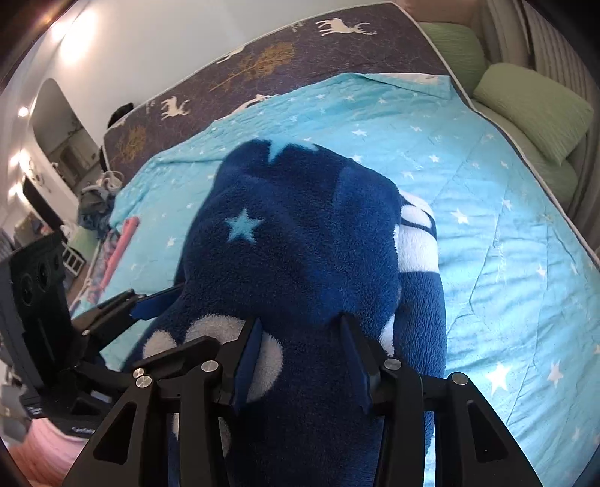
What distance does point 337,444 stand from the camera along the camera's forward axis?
0.239 feet

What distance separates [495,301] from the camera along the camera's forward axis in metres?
0.147

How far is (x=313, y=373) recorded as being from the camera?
0.093 metres

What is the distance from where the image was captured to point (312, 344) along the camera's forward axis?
0.334ft

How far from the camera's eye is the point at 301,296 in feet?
0.359

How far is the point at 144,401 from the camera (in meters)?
0.051

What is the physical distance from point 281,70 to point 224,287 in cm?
96.4

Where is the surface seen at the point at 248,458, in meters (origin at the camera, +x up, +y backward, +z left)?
(-0.083, -0.071, 0.023)

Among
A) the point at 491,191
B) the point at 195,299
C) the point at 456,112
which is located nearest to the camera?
the point at 195,299

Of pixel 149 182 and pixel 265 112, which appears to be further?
pixel 149 182

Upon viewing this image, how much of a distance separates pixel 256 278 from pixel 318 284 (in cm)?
3.0

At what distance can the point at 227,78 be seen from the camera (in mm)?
749

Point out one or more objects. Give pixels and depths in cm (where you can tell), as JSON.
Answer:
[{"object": "quilt", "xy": [505, 224]}, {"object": "dark deer-print headboard strip", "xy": [261, 71], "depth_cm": 69.6}]

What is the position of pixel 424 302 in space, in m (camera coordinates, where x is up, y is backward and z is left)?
(-0.021, -0.111, -0.067)

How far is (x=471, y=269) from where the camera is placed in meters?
0.171

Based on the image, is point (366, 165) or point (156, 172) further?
point (156, 172)

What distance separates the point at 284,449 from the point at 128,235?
0.747m

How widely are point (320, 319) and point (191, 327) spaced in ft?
0.208
